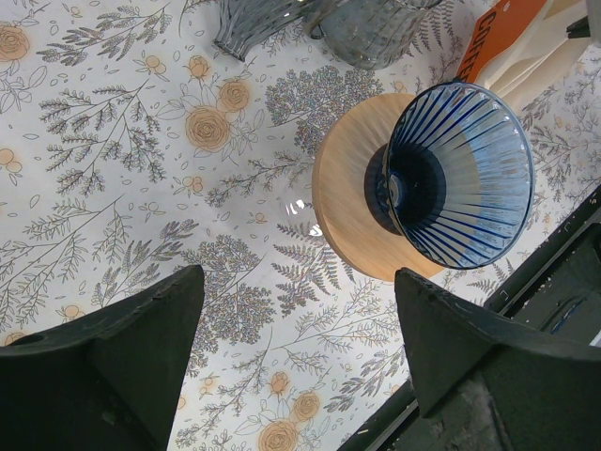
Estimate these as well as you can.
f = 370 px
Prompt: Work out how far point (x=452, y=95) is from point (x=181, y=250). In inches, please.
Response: 9.6 inches.

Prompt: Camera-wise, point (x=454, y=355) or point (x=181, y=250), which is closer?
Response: Point (x=454, y=355).

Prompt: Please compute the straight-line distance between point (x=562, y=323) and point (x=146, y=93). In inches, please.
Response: 22.1 inches.

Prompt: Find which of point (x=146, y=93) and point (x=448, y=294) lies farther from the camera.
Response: Point (x=146, y=93).

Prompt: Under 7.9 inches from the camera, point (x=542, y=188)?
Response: No.

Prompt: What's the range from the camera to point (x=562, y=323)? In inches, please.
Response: 18.9 inches.

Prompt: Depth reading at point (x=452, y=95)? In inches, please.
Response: 7.4 inches.

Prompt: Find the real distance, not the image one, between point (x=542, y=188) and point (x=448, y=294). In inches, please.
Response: 17.9 inches.

